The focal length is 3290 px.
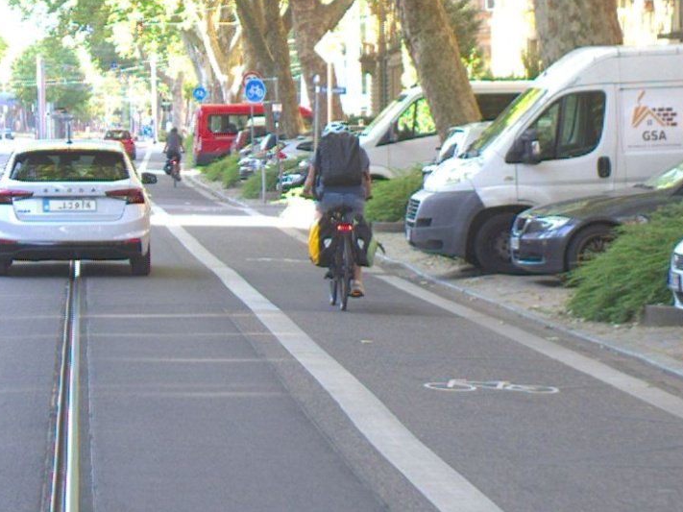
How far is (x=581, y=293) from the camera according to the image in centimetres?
3177

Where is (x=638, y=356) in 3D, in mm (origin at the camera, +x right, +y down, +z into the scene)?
(2108, 710, 23700)

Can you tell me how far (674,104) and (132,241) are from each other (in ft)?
19.9

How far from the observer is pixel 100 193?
110 feet

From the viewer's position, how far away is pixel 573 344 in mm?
24868

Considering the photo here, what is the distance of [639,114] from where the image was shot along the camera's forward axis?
115ft

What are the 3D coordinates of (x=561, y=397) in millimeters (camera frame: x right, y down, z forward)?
(1295, 829, 19620)

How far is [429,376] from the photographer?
2102cm

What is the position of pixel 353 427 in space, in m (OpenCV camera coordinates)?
(0.06, 0.89, 17.14)

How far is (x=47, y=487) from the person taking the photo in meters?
14.1

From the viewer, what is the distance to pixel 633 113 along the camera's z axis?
1379 inches

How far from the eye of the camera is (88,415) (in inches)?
697

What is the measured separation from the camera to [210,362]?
2156 centimetres
